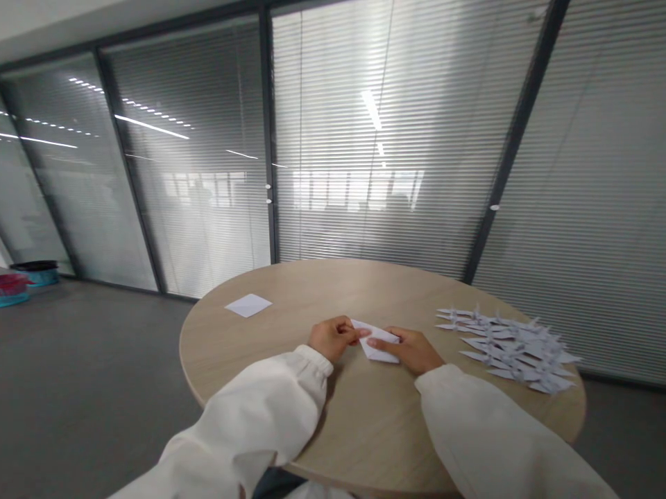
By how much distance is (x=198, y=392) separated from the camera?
0.32 m

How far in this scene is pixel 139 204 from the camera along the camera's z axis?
160.5cm

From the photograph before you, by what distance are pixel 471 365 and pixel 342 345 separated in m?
0.24

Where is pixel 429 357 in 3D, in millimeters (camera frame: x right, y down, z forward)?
(138, 208, 330)

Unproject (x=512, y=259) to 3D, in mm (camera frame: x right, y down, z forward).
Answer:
(840, 61, 1104)

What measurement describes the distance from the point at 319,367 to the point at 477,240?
1113mm

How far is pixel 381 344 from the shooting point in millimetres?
364

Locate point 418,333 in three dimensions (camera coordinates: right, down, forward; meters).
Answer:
(0.136, 0.180, 0.365)

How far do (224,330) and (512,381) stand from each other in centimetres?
51.4

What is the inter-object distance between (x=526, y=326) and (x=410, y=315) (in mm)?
248

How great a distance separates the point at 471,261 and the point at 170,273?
7.735 feet

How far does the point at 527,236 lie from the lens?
1.07m

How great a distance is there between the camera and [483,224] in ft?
3.56

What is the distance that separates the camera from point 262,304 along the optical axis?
57.6 centimetres

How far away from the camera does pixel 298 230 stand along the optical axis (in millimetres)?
1352

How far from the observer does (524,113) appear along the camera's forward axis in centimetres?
91.1

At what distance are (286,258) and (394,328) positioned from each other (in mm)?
1107

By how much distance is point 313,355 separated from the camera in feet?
1.03
